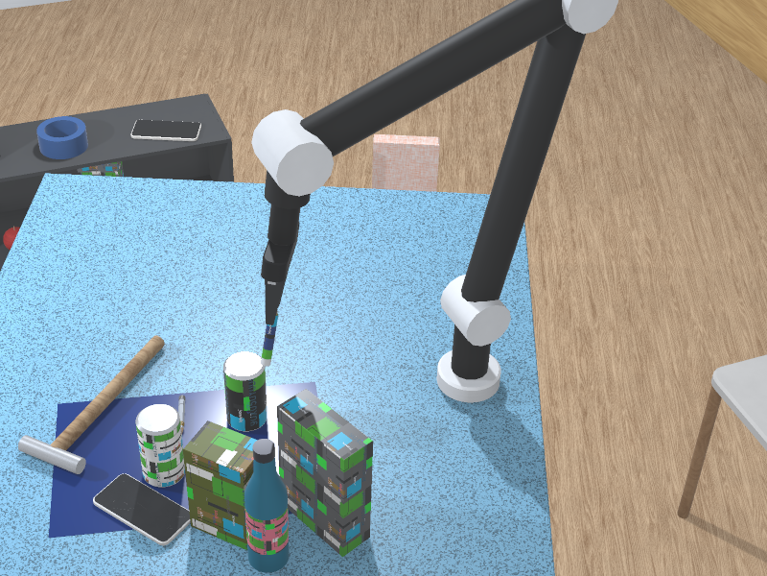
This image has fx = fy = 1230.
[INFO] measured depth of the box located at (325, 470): 1.73 m
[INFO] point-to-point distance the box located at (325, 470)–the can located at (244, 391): 0.27 m
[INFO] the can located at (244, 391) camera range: 1.94 m
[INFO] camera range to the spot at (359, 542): 1.82 m
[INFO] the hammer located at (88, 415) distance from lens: 1.99 m
